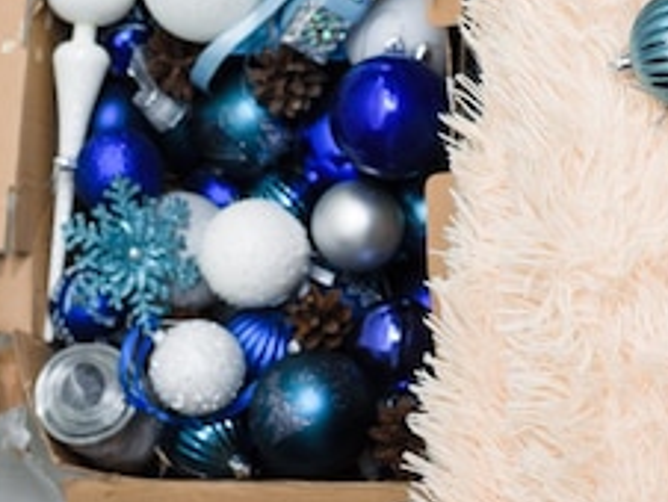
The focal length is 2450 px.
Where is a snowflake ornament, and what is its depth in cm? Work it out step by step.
Position in the image: (134, 252)
Edge pixels: (107, 190), (158, 317)
Apparent span = sqrt((158 - 107)^2 + (317 - 190)^2) = 137 px
Actual span ≈ 7.2 cm
Depth = focal length * actual span / apparent span = 2450 * 7.2 / 137 = 128.8 cm
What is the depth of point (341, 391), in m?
1.247
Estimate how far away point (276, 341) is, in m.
1.294
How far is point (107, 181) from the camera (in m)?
1.299
